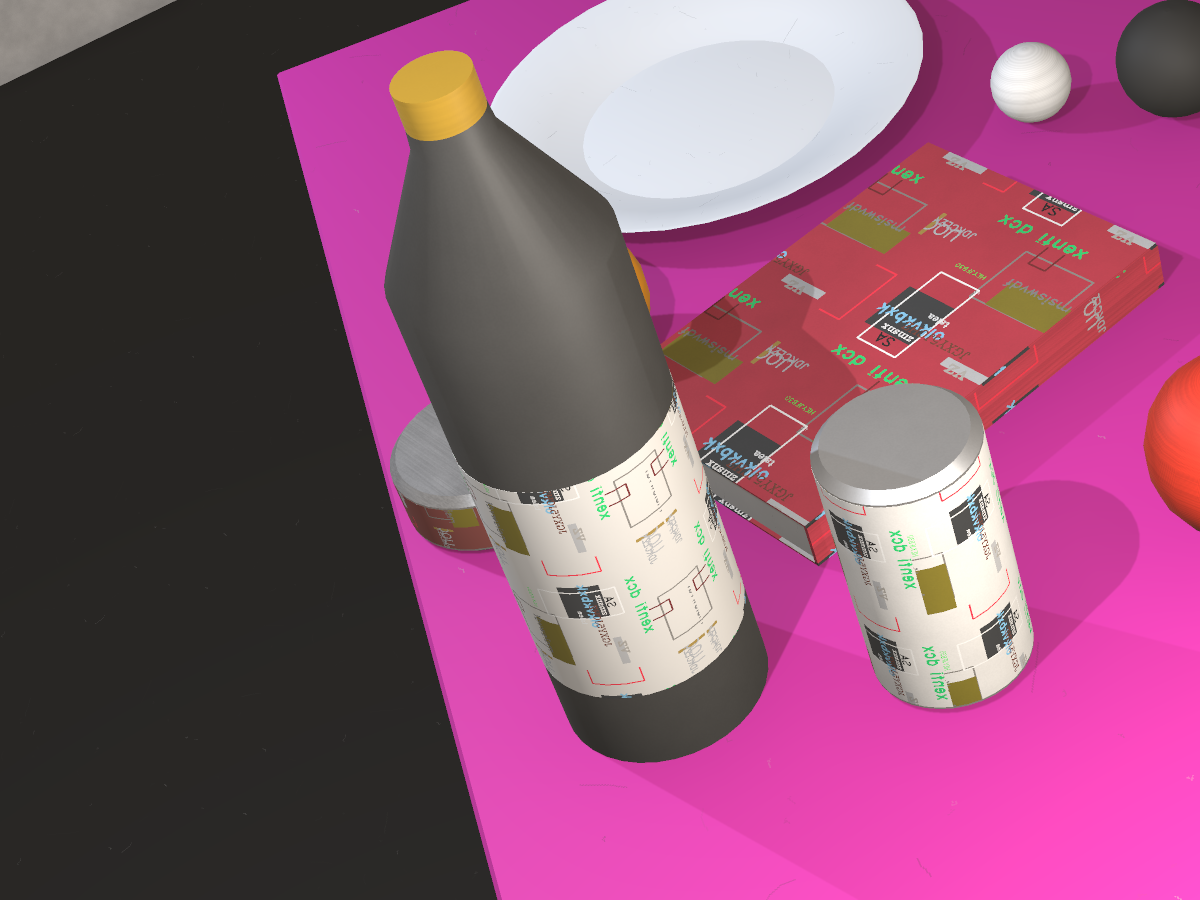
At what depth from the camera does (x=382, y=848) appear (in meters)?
2.342

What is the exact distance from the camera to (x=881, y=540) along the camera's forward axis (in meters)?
0.945

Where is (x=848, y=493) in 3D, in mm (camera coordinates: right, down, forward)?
(92, 16, 939)

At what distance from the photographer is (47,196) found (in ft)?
11.023

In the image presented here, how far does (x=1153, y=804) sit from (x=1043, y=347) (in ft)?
0.820

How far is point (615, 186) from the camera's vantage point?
52.35 inches

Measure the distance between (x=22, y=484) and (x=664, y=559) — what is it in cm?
205.9

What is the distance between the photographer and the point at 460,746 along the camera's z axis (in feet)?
3.508

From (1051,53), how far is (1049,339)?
19.8cm

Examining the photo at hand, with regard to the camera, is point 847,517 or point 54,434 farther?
point 54,434

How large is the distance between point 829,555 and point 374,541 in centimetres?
160.9

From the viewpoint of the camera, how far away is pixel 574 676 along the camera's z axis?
100.9cm

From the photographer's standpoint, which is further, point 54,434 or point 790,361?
point 54,434

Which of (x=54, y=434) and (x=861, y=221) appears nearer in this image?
(x=861, y=221)

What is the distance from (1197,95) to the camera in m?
1.216

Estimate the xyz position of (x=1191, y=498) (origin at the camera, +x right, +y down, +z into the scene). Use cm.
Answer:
(23.2, 1.9, 99.8)

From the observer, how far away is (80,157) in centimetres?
341.0
